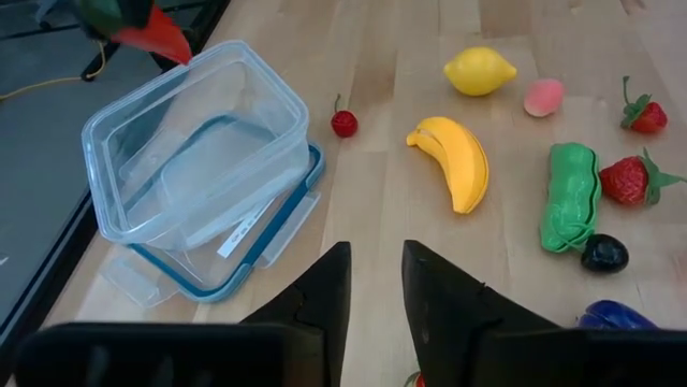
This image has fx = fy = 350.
Let me know the depth of the point at [253, 74]. -> Maybe 322 mm.
What is the distance between the camera and the cherry at [344, 124]? -> 334 mm, roughly.
how far the cherry at [344, 124] from the point at [571, 292] -> It comes to 227 mm.
Depth-wise, which is further back, the tupperware at [205, 161] or the point at [136, 31]? -> the tupperware at [205, 161]
How much distance separates the camera from the point at [434, 257]? -> 91 mm or so.
Which of the point at [632, 19] and the point at [571, 292] is at the front, depth-wise? -> The point at [571, 292] is closest.
Need to know how much deeper the point at [169, 102] is than the point at [420, 141]. -> The point at [169, 102] sits 46 mm further back.
